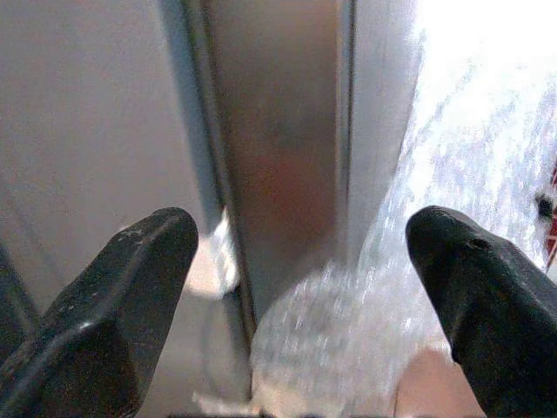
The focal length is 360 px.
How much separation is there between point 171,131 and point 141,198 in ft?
0.147

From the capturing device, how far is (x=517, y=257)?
69mm

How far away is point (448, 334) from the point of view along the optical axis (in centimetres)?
7.9

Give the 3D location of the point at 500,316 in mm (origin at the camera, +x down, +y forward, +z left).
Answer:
(19, 63, -39)

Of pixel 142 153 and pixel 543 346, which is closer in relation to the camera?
pixel 543 346

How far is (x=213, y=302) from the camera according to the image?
0.638 ft

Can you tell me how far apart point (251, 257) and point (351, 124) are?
0.270ft

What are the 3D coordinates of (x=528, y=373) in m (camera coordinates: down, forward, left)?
(0.026, 0.057, -0.040)

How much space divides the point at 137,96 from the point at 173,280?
9.2cm

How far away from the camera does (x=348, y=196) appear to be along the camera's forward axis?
0.142m

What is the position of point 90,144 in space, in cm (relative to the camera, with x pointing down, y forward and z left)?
(-3.2, 17.0, 9.1)

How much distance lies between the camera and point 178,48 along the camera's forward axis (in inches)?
5.08

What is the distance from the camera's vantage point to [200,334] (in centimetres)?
21.8

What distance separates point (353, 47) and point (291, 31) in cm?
2.0

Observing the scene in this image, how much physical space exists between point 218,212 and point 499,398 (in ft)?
0.423

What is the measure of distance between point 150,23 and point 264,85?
0.046 m

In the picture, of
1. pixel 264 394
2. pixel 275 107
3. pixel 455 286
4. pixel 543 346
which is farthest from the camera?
pixel 264 394

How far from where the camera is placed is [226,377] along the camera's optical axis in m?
0.236

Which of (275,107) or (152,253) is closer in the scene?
(152,253)

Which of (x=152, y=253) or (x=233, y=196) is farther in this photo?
(x=233, y=196)

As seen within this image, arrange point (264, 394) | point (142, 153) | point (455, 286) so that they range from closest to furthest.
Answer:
point (455, 286)
point (142, 153)
point (264, 394)

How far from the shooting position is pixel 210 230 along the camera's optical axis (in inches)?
6.80

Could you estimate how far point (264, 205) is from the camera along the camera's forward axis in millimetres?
157
